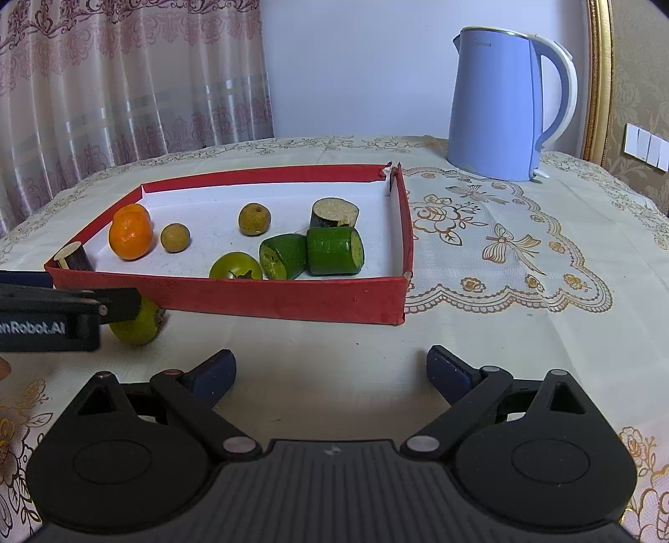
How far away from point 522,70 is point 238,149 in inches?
19.85

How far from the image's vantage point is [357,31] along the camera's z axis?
2.788 feet

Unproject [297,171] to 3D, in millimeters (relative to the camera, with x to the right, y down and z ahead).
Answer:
(-36, -112, 315)

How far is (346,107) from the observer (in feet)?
3.455

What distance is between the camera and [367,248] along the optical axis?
242 mm

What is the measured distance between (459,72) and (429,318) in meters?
0.400

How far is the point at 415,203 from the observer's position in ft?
1.024

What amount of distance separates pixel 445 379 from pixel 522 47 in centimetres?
43.8

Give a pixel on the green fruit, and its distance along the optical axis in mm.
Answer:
(140,326), 160 mm

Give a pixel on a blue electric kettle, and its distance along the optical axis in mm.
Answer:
(500, 108), 338 mm

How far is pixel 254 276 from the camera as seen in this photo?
0.601 feet

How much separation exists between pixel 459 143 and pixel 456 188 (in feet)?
0.385

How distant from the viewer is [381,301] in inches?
6.52

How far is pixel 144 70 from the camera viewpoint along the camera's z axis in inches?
28.16

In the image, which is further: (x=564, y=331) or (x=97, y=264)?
(x=97, y=264)

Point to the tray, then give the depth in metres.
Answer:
[293,298], 0.170 metres

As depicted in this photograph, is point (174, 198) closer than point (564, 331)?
No

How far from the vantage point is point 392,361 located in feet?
0.517

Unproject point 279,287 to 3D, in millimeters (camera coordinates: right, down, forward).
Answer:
(-28, 5, 164)

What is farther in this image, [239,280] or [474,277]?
[474,277]
